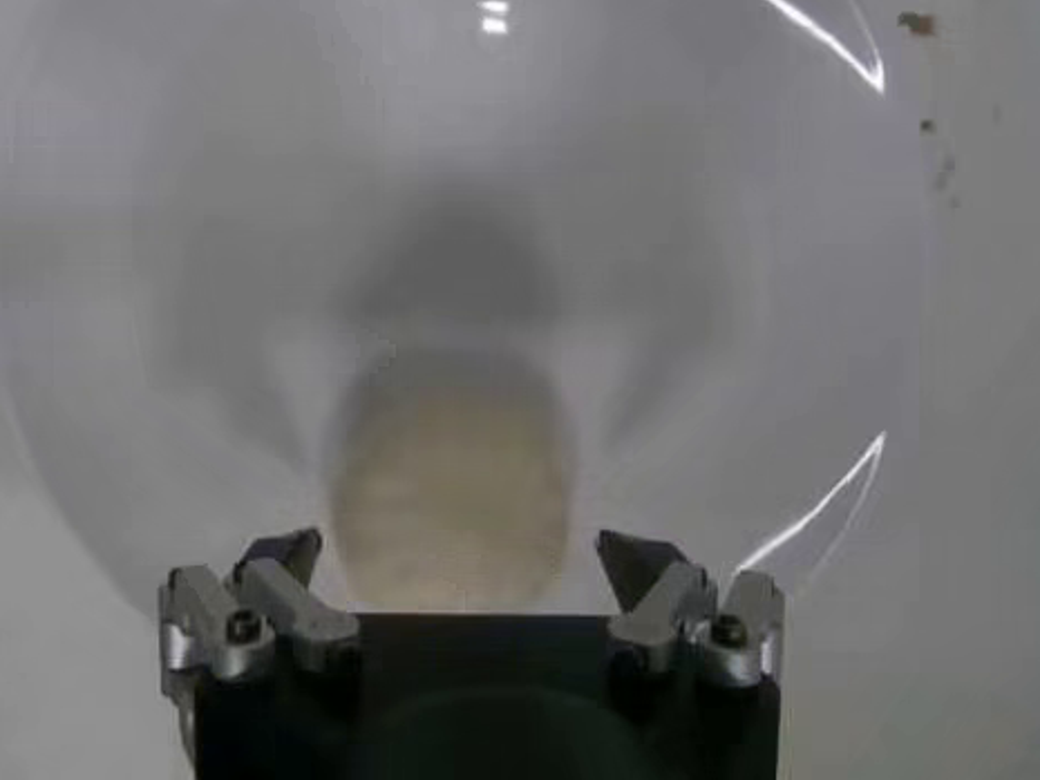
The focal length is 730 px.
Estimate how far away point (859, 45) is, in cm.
26.6
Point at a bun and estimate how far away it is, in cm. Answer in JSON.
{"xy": [448, 483], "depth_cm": 26.1}
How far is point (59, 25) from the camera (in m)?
0.233
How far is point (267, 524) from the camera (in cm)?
25.5
